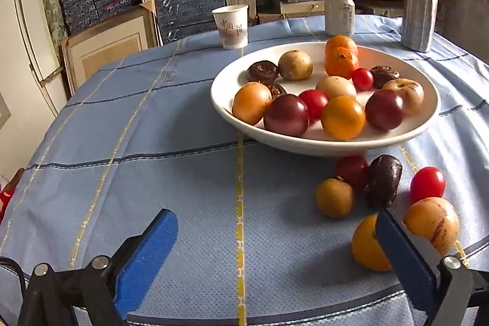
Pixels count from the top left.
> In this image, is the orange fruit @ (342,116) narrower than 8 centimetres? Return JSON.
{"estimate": true}
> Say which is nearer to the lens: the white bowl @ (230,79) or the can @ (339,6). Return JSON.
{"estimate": "white bowl"}
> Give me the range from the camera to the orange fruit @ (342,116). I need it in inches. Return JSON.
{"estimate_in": 7.6}
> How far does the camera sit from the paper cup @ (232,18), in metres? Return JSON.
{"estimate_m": 0.419}
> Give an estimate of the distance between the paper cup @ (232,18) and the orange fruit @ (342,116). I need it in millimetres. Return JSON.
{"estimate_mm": 343}
